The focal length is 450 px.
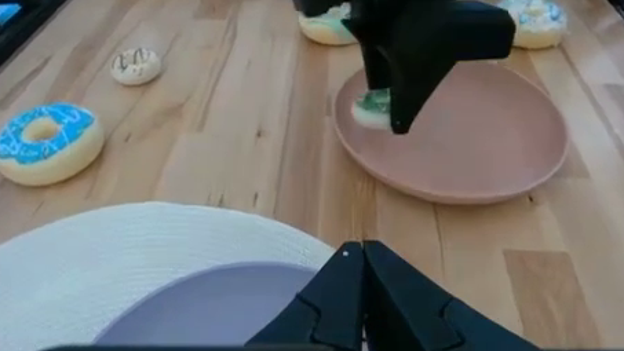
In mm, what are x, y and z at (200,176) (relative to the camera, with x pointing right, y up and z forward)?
(-91, -1, 367)

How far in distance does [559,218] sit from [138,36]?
1.592 feet

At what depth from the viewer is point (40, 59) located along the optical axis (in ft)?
1.646

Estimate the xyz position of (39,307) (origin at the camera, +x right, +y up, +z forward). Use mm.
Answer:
(-174, -85, 285)

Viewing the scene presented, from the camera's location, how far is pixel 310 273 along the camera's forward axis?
0.928 ft

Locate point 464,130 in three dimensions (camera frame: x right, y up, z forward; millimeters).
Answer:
(135, 40, 392)

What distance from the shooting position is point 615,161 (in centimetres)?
36.9

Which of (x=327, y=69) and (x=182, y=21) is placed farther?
(x=182, y=21)

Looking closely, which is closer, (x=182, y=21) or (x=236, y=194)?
(x=236, y=194)

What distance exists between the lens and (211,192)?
356 mm

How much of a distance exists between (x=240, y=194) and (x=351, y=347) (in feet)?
0.983

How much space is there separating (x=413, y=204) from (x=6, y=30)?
50.4 cm

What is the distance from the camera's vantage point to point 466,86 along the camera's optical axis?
0.429 metres

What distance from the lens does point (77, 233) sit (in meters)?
0.326

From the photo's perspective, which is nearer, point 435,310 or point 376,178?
point 435,310

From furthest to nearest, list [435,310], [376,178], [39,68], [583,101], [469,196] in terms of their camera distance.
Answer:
1. [39,68]
2. [583,101]
3. [376,178]
4. [469,196]
5. [435,310]

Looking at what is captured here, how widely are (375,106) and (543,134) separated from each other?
148 millimetres

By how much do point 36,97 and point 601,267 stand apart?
0.519 meters

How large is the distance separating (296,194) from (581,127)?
0.271m

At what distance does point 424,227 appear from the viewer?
0.325 meters

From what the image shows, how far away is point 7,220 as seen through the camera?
339 mm

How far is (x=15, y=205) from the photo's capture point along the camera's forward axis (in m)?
0.350

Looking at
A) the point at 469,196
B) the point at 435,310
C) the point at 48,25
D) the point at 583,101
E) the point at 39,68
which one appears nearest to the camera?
the point at 435,310
